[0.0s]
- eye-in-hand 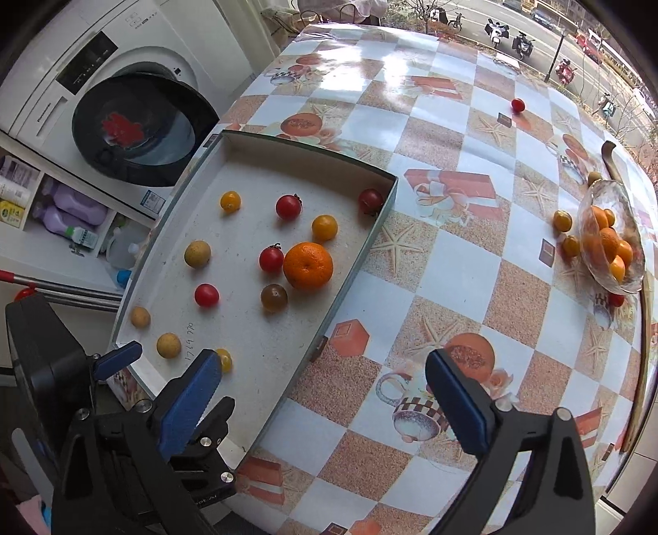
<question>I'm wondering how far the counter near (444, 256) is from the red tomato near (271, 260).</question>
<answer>14.9 centimetres</answer>
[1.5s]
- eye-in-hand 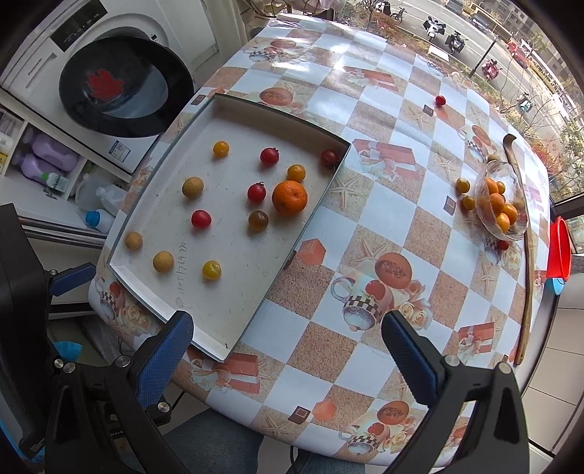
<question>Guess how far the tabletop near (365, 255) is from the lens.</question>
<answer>25.7 centimetres</answer>
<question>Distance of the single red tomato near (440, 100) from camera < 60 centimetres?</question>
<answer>yep</answer>
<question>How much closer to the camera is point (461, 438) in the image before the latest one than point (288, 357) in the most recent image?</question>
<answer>18.0 centimetres</answer>
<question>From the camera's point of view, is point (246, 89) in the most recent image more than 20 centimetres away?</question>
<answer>yep</answer>
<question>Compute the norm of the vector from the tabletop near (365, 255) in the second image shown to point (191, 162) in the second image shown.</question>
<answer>26.5 centimetres</answer>
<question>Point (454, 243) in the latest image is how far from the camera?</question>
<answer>25.2 centimetres</answer>
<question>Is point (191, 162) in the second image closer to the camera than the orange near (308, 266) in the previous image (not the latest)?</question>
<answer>nope</answer>
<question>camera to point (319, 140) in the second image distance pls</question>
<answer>26.1 centimetres</answer>
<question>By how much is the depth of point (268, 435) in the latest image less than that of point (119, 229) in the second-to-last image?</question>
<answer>50.9 centimetres</answer>
